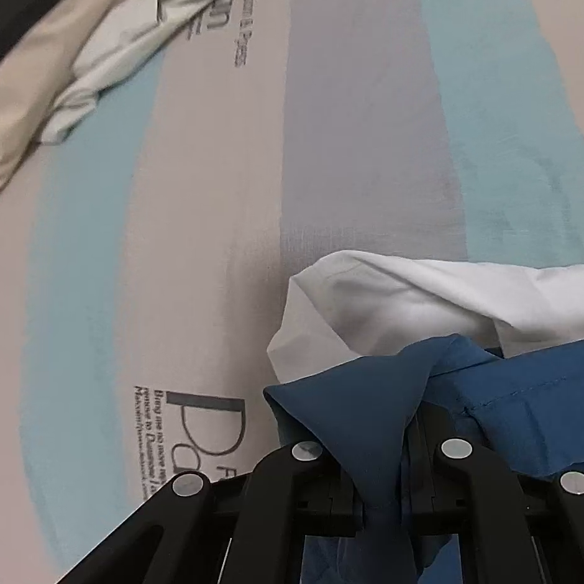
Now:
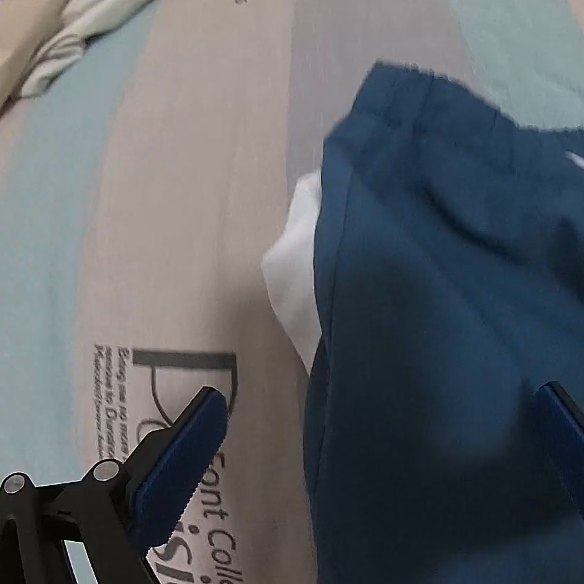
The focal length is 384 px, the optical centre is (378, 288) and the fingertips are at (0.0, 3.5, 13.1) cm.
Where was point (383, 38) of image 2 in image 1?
[367, 109]
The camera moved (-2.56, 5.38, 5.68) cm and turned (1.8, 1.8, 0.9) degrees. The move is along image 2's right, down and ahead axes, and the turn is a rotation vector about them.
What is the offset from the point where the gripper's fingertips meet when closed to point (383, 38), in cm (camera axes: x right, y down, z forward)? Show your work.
Same point in image 1: (367, 109)
Lens distortion: too large to triangulate
Estimated depth ~ 26.1 cm
Right of the camera ~ 0.4 cm
Down from the camera ~ -20.1 cm
From the fingertips = (right, down, depth) - fingertips = (0.4, -20.1, 26.1) - (0.0, 3.5, 13.1) = (0.4, -23.6, 13.0) cm
If I closed now, would that point be between the fingertips? no
